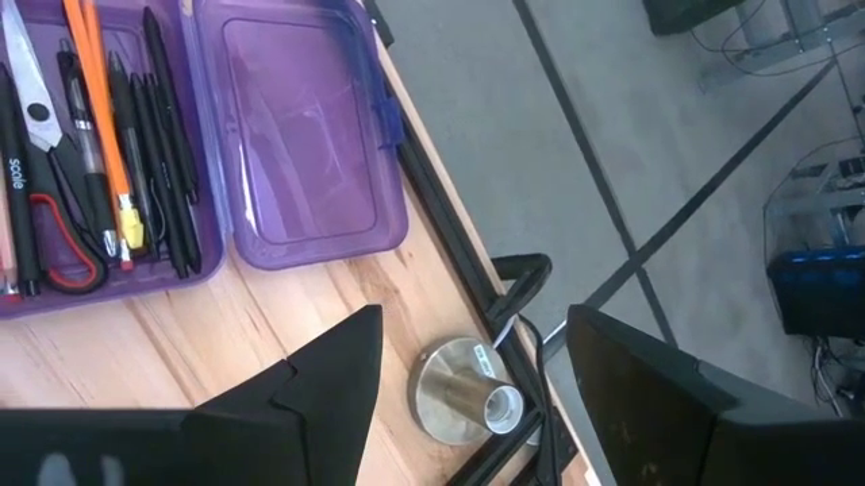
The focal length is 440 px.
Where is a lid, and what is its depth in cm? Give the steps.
Position in the image: (302, 128)
Endpoints: (204, 140), (396, 107)
Apparent size = √((396 - 204)² + (140 - 107)²) = 195 px
True size ≈ 15.2 cm
Depth = focal length × true size / apparent size = 440 × 15.2 / 195 = 34.3 cm
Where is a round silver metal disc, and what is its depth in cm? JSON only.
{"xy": [449, 358], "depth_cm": 39.6}
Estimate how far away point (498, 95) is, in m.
1.644
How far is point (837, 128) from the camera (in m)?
3.533
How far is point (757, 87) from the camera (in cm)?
284.7
